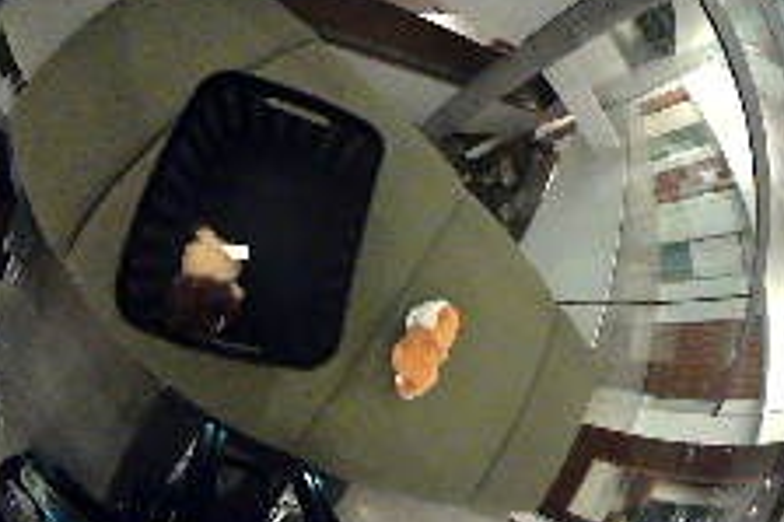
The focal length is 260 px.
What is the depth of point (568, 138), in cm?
528.0
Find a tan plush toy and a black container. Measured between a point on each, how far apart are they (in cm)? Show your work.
Tan plush toy: pixel (421, 355), depth ≈ 46.6 cm
Black container: pixel (264, 162), depth ≈ 43.6 cm
Difference in the image plane ≈ 46.2 cm
Depth difference = 46.6 - 43.6 = 3.0 cm
Total distance = sqrt(difference in the image plane^2 + depth difference^2) = sqrt(46.2^2 + 3.0^2) = 46.3 cm
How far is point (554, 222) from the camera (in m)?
3.844
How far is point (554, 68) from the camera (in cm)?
333.9
